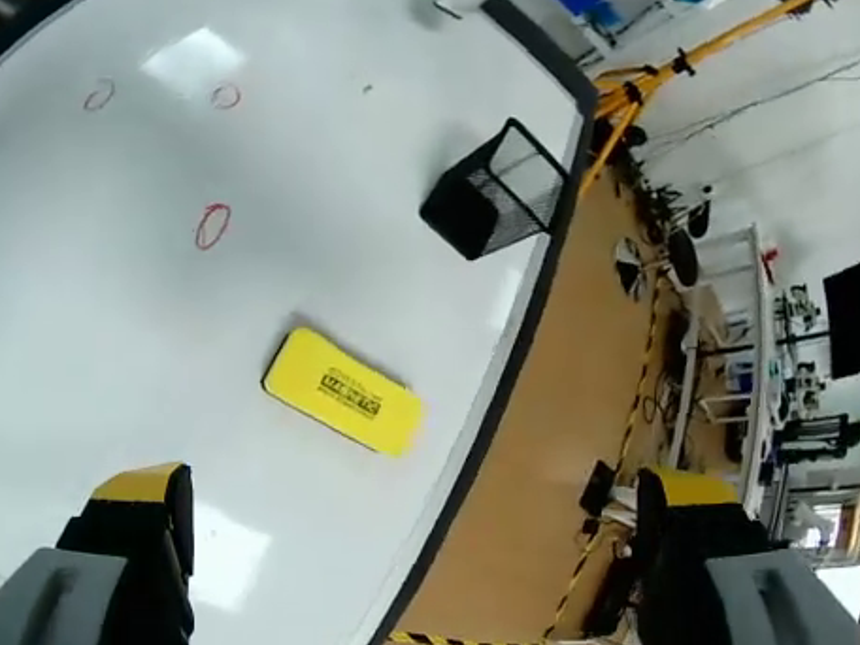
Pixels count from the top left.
In a per-half count of items, which half's total, right or left, does the whiteboard seen at 185,174 not add to? -> right
Hit the whiteboard seen at 185,174 from its left side, as seen in the image: would it move toward the picture's middle? -> yes
